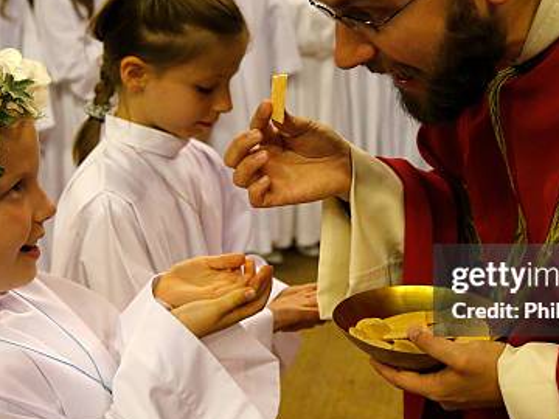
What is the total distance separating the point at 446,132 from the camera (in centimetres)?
216

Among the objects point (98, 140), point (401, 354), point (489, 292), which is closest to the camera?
point (401, 354)

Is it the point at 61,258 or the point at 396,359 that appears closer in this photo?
the point at 396,359

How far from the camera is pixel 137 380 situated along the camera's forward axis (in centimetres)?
193

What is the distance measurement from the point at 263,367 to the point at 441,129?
582 millimetres

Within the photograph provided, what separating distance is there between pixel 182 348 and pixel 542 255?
2.13ft

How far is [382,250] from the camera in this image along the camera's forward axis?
2.17m

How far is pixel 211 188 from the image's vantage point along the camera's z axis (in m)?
3.04

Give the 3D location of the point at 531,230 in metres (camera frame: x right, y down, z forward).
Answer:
(0.43, 0.04, 1.86)

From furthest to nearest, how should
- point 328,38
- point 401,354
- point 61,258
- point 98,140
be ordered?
point 328,38
point 98,140
point 61,258
point 401,354

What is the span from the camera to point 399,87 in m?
1.90

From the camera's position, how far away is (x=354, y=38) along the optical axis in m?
1.81

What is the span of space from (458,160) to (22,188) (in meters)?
0.83

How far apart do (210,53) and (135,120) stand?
0.27 metres

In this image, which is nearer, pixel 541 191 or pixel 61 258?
pixel 541 191

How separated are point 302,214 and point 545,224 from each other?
428 cm

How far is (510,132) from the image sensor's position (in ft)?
6.08

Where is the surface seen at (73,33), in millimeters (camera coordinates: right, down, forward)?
(-985, -846, 5381)

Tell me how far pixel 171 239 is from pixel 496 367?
4.43ft

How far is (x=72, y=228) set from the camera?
270 centimetres

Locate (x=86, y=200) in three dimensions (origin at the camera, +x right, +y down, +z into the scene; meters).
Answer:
(-0.46, -0.02, 2.71)

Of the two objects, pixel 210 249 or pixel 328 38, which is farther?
pixel 328 38

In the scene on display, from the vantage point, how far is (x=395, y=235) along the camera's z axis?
2168mm
